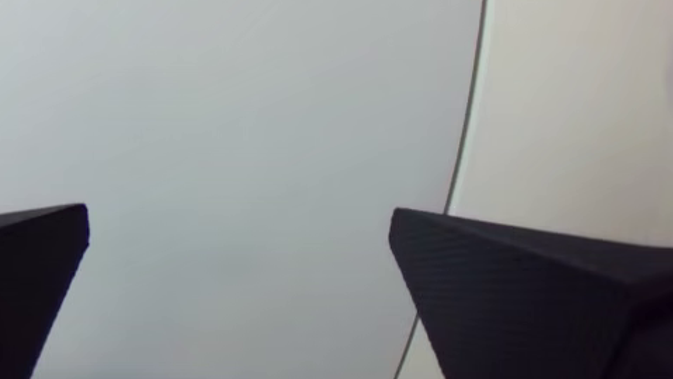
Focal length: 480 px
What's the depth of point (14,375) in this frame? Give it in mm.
67 mm
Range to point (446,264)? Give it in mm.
91 mm
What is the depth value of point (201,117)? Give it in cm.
45.0 cm
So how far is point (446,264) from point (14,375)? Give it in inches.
3.2 in
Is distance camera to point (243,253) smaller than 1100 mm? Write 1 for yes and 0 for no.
1
